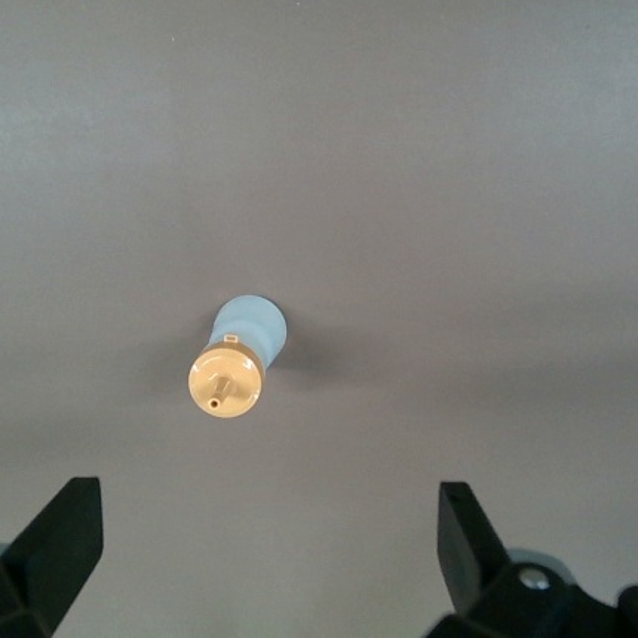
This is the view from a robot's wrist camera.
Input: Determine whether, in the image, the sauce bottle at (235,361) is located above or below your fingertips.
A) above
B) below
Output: A) above
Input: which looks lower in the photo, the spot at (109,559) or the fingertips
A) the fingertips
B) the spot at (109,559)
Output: B) the spot at (109,559)
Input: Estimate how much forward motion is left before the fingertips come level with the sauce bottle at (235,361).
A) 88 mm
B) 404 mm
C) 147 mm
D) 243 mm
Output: D) 243 mm
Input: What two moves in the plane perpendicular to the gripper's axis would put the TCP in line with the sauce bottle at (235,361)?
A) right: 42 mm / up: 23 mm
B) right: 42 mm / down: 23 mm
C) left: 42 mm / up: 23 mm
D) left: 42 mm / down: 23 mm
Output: D) left: 42 mm / down: 23 mm
